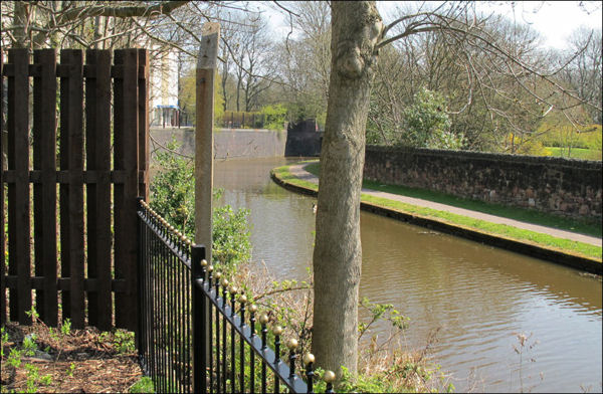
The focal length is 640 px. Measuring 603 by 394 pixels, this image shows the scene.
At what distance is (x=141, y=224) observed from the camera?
4641 millimetres

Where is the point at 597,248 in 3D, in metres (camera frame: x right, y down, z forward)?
(5.59, 0.98, 12.03)

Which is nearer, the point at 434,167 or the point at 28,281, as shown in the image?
the point at 28,281

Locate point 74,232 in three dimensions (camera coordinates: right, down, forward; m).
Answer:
(-1.73, 0.27, 4.87)

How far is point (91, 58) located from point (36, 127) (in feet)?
2.20

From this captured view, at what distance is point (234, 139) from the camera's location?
162 ft

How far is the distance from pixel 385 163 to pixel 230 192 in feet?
21.6

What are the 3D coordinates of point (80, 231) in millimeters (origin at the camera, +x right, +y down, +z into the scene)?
(-1691, 266, 4883)

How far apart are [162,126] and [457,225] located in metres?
33.4

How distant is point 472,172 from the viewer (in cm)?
2023

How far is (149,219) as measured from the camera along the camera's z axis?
4.20 metres

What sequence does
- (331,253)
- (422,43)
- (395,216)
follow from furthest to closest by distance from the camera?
(422,43), (395,216), (331,253)

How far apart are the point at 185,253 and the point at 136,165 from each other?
1.90m

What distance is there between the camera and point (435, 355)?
6914mm

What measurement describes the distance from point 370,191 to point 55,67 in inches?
760

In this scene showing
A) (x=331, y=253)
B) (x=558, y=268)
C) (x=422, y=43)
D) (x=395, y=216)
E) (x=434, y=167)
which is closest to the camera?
(x=331, y=253)

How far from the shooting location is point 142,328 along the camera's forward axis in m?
4.66

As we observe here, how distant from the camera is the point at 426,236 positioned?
49.4 feet

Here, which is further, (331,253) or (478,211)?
(478,211)

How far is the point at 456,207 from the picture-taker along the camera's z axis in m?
18.9

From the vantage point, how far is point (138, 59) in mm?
4836

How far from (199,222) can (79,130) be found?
1.17 meters

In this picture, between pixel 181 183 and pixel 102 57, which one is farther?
pixel 181 183
